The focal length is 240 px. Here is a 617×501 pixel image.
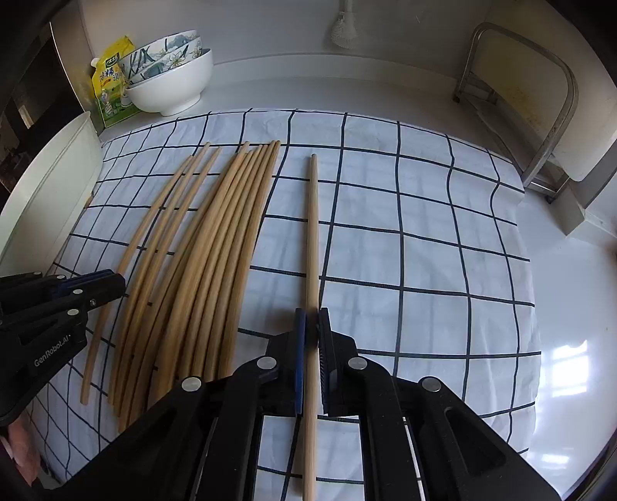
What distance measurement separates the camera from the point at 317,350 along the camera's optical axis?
0.382 feet

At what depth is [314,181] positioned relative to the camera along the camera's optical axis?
0.171 meters

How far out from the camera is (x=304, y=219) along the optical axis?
0.159 meters

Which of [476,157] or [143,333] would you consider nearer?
[143,333]

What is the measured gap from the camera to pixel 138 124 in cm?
26.4

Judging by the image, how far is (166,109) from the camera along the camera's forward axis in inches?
9.14

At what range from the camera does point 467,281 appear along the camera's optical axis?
133mm

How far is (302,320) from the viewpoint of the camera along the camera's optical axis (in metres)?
0.106

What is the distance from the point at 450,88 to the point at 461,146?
23.1cm

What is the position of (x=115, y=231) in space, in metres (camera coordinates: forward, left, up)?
(0.161, 0.176, 0.029)

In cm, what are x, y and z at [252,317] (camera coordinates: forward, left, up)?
(13.0, 3.3, -3.1)

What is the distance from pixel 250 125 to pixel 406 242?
171 mm

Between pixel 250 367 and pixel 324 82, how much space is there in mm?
364

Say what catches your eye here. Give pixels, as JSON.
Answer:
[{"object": "white counter", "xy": [571, 308]}, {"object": "metal rack", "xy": [517, 116]}]

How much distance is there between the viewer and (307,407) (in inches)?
4.12

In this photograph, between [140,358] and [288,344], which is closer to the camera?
[288,344]

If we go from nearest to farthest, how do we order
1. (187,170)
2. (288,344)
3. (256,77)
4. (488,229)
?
(288,344), (488,229), (187,170), (256,77)

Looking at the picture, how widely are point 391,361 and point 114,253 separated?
22.2 centimetres
